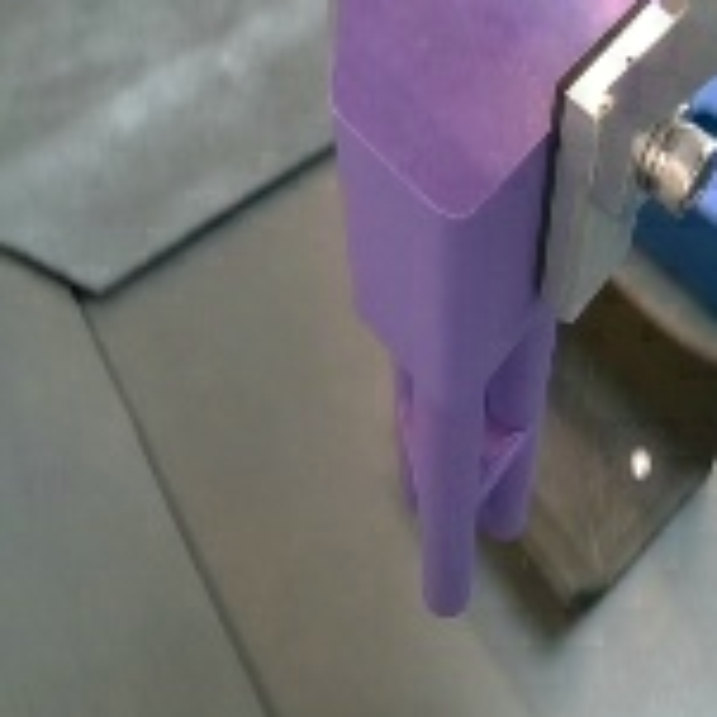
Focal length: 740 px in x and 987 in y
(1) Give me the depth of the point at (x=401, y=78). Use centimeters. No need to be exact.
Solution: 11
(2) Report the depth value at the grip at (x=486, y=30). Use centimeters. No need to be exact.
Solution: 11
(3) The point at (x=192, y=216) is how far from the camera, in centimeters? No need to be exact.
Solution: 49
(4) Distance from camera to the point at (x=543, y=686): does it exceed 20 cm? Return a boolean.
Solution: True
